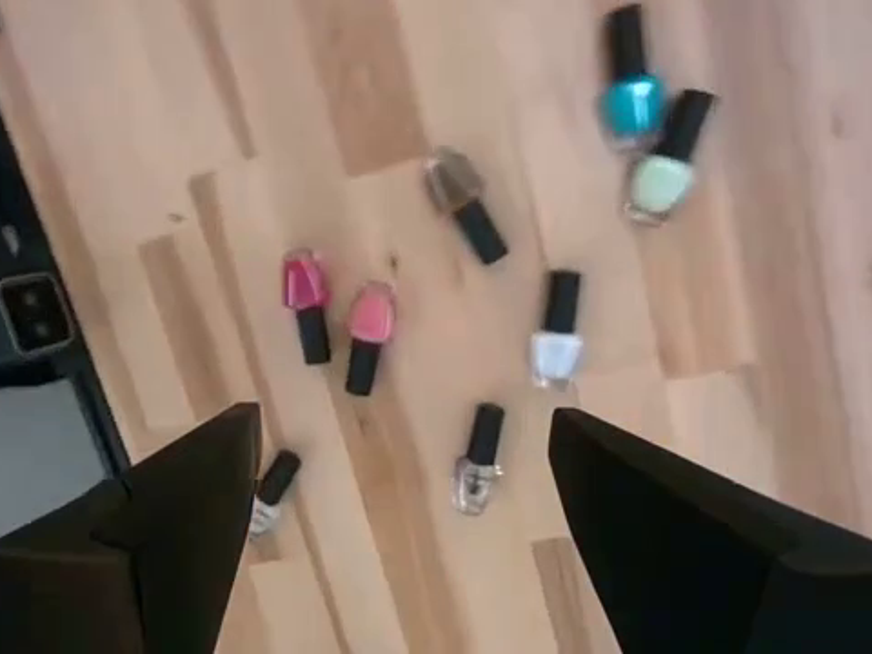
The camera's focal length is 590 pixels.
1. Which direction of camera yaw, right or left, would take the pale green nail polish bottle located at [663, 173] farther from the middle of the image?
Left
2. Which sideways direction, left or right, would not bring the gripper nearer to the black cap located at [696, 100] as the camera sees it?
Left
